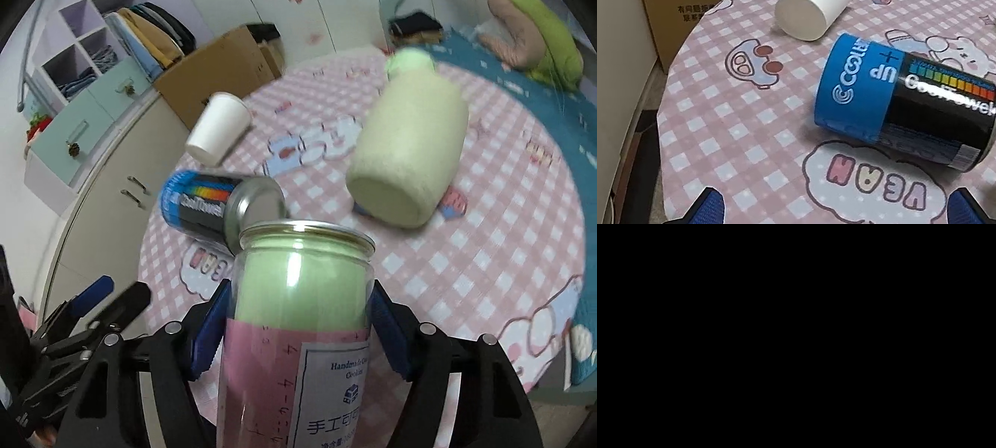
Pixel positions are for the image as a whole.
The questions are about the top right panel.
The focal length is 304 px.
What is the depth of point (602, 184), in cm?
70.5
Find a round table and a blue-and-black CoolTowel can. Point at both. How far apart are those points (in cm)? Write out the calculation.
Round table: at (747, 136), depth ≈ 20.4 cm
Blue-and-black CoolTowel can: at (909, 105), depth ≈ 16.6 cm
Difference across the image ≈ 10.5 cm
Depth difference = 20.4 - 16.6 = 3.8 cm
Total distance = √(difference across the image² + depth difference²) = √(10.5² + 3.8²) = 11.2 cm
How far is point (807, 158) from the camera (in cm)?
19.9
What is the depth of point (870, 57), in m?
0.174
